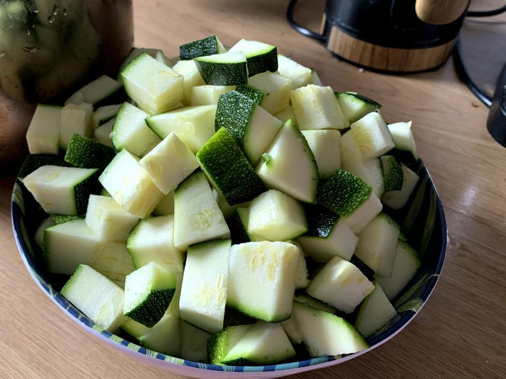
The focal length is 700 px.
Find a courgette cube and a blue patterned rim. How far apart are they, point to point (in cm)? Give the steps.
Courgette cube: at (206, 284), depth ≈ 32.8 cm
Blue patterned rim: at (407, 303), depth ≈ 34.1 cm
Difference across the image ≈ 9.9 cm
Depth difference = 34.1 - 32.8 = 1.3 cm
Total distance = sqrt(difference across the image^2 + depth difference^2) = sqrt(9.9^2 + 1.3^2) = 10.0 cm
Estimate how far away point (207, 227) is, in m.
0.339
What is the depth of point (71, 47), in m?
0.419
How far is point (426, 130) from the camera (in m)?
0.511
